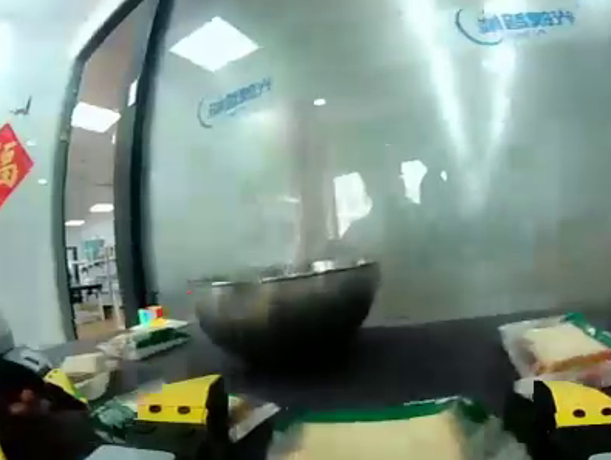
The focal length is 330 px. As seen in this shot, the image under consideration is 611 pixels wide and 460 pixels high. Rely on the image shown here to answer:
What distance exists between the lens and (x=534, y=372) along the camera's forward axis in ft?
0.646

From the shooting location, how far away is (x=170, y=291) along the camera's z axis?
0.884m

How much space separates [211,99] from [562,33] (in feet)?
2.706

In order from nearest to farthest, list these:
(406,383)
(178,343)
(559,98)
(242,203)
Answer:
(406,383) → (559,98) → (178,343) → (242,203)

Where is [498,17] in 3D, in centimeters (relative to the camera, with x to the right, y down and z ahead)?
(34.4, -41.4, 44.7)

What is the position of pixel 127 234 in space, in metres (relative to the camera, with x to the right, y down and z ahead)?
(-0.557, 0.015, 0.907)

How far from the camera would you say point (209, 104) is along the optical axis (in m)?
0.796

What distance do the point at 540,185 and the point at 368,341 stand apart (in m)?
0.381

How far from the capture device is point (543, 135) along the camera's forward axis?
0.426 m

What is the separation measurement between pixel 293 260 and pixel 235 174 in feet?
0.807

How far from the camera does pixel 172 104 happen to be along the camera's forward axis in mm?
889

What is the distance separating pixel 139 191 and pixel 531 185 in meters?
1.036

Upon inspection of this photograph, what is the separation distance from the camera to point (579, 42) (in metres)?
0.368

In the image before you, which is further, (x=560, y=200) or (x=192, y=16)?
(x=192, y=16)

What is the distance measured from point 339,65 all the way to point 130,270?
0.805 meters

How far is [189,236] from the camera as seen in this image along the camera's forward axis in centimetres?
83.4

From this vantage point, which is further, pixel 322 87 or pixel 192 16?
pixel 192 16

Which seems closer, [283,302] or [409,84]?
[283,302]

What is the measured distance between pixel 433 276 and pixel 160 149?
84.0cm

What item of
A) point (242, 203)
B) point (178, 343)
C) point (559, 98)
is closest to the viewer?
point (559, 98)

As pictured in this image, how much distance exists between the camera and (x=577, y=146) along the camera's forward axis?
0.395m

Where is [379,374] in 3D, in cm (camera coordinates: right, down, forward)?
(7.6, 15.9, 32.9)

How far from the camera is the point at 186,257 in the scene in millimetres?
842
